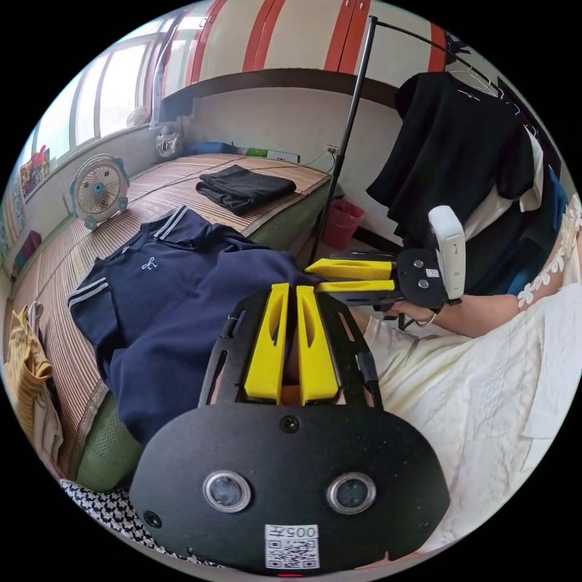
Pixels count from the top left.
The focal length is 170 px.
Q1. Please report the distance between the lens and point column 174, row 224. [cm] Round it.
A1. 46 centimetres from the camera.

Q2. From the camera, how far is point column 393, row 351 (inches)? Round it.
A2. Roughly 10 inches from the viewpoint.

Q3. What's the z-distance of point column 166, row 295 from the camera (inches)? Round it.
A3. Depth: 13 inches.

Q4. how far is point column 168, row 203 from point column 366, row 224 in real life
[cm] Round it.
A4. I'd say 158 centimetres.

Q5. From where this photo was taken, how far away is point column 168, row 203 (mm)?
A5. Close to 570 millimetres.

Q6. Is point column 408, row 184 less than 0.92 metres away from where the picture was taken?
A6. Yep.

